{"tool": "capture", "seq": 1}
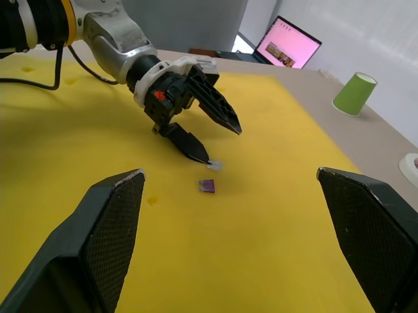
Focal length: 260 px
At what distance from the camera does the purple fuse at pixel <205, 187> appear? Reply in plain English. Around 11.4 inches.
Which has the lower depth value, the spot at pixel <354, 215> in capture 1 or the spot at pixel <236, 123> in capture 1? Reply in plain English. The spot at pixel <354, 215> in capture 1, I think.
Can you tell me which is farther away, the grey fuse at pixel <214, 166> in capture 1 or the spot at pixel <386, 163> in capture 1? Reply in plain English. The spot at pixel <386, 163> in capture 1 is further.
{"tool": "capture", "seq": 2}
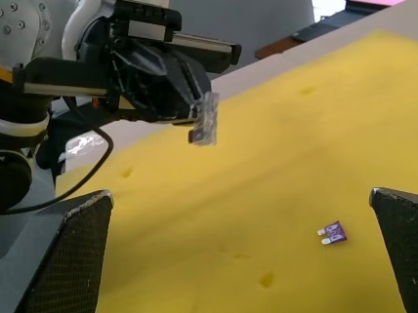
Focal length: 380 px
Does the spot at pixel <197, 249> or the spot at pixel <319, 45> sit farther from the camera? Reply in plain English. I think the spot at pixel <319, 45>.
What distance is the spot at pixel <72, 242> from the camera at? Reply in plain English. Estimated at 2.9 inches.
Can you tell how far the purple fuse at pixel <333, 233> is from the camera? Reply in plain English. I'd say 11.7 inches.
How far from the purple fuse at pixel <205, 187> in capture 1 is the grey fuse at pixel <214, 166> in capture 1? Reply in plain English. Around 1.5 inches.
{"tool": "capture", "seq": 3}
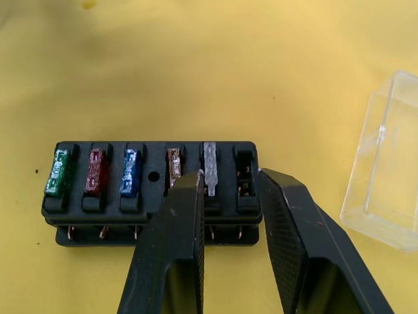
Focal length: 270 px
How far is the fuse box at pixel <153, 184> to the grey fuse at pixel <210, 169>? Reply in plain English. 1.0 inches or so.
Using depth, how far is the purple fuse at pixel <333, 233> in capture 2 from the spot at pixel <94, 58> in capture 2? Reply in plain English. It's about 8.5 inches.
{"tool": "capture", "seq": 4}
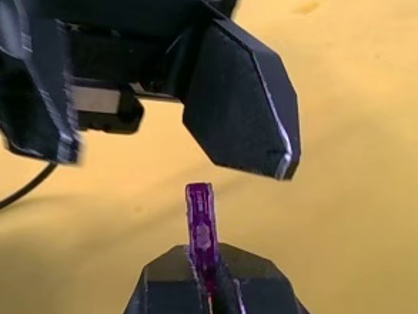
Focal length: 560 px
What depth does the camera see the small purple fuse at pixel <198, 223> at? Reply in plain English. Approximately 3.7 inches.
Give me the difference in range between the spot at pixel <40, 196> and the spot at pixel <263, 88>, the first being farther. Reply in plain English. About 10.0 inches further away.
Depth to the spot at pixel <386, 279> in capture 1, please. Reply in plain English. About 2.6 inches from the camera.
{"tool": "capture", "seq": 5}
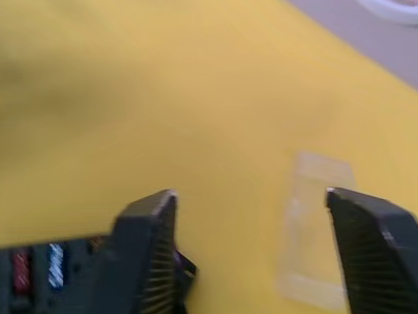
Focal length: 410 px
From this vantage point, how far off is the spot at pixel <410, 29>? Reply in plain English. About 19.9 inches.
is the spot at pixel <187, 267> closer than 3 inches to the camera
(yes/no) No.
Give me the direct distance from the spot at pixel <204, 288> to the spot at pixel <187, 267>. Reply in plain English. About 0.6 inches, straight-line.
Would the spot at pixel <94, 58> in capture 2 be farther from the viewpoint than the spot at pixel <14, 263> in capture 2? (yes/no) Yes.
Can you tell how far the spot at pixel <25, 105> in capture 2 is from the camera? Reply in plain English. Maybe 11.7 inches.
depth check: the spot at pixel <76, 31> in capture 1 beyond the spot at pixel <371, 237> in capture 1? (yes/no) Yes.
